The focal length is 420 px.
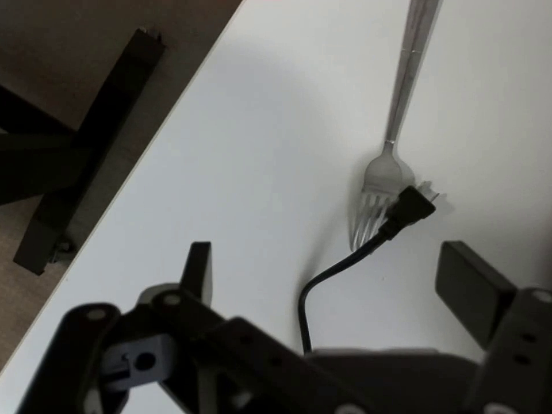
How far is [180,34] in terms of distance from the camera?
40.60 inches

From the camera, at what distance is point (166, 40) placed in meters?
1.032

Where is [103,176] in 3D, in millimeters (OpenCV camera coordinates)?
(-454, -81, 1081)

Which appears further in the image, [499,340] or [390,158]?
[390,158]

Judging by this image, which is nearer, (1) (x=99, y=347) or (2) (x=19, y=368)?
(1) (x=99, y=347)

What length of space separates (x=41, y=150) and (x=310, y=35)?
0.561 meters

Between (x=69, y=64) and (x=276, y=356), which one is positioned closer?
(x=276, y=356)

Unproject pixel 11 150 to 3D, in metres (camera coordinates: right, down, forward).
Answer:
(-0.381, -0.082, 0.584)

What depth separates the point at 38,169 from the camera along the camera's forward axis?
2.291 ft

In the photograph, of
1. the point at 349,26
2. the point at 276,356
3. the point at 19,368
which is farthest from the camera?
the point at 19,368

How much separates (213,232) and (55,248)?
0.904m

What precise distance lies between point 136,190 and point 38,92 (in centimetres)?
92.4

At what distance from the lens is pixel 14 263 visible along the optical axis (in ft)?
3.640

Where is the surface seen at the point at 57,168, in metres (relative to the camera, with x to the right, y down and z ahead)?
(-0.415, -0.073, 0.774)

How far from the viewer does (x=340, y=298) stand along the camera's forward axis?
0.341 meters

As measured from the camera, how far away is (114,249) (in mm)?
323

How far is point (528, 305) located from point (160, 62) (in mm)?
1062

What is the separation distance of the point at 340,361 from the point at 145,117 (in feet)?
3.476

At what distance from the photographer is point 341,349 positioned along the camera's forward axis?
1.141 ft

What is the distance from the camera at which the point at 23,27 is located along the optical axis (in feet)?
3.328

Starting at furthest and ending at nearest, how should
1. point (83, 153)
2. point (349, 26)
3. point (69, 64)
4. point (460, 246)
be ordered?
point (69, 64)
point (83, 153)
point (349, 26)
point (460, 246)

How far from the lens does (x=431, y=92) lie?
1.036 ft

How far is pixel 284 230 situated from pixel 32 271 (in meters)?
0.937
